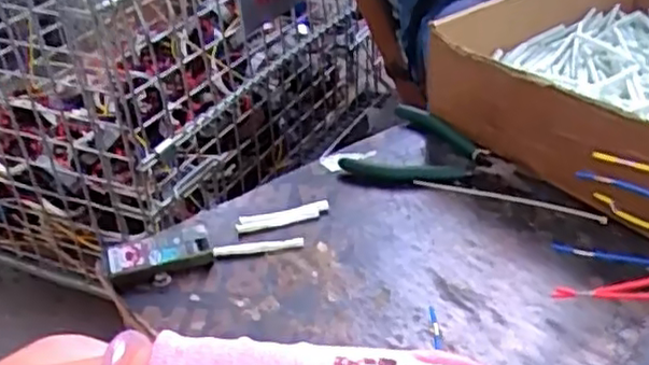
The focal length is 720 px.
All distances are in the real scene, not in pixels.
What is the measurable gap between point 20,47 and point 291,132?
514 mm

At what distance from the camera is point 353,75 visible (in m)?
1.588

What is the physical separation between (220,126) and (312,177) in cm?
57.7

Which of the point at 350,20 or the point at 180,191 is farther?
the point at 350,20

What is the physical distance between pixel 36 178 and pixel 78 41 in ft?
0.904

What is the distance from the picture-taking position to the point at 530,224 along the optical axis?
52.6 centimetres

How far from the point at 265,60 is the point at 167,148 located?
32.3 cm

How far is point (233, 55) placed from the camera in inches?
49.37

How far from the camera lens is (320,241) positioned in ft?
1.682

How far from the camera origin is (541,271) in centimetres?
48.5

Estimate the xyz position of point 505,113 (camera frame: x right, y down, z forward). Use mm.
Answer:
(144, -55, 568)

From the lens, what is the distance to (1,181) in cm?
118.3

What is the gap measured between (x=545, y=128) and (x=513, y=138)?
0.036 meters

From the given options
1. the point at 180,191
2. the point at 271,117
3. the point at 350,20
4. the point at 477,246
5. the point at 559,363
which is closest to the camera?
the point at 559,363

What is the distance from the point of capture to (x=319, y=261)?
502 mm

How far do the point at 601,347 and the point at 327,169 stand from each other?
0.831 ft

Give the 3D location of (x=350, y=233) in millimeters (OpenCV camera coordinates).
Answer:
(19, 37, 525)

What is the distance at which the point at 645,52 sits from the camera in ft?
2.198

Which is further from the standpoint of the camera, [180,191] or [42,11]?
[42,11]

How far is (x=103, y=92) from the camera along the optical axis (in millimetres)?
1350

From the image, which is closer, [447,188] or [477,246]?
[477,246]

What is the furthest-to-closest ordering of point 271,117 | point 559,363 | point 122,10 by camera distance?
point 271,117, point 122,10, point 559,363

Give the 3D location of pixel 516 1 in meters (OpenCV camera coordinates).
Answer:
(0.174, -0.165, 0.646)
